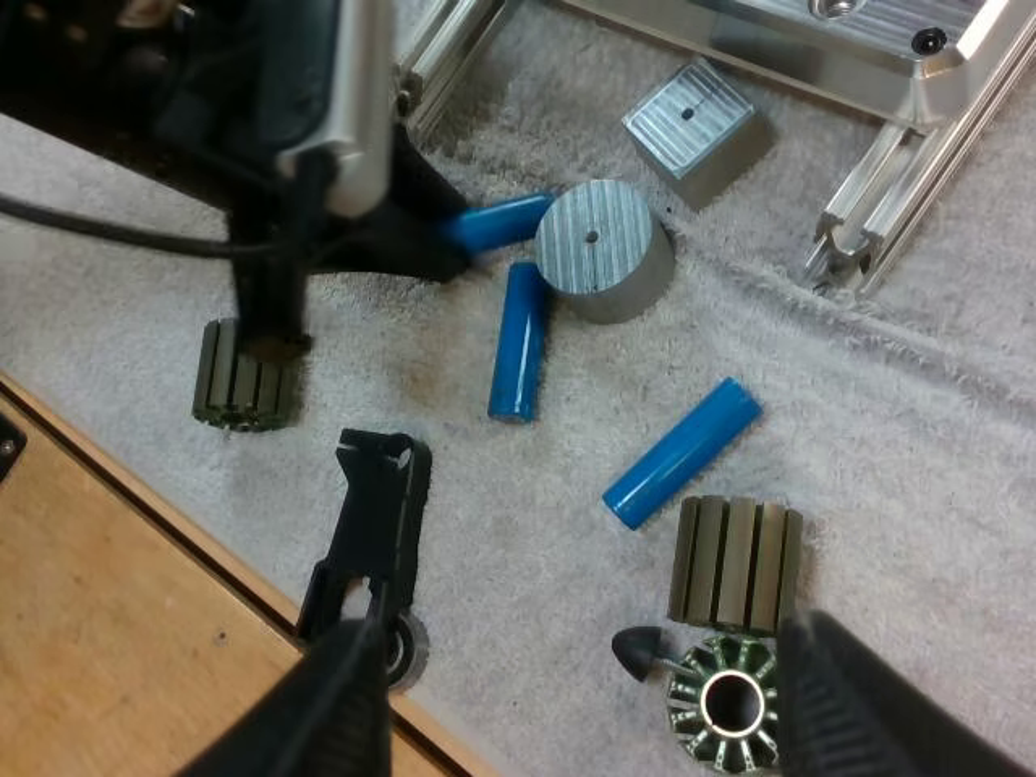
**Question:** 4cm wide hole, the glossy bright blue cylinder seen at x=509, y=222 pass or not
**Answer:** Yes

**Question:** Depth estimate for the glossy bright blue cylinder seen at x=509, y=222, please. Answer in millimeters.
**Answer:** Around 411mm

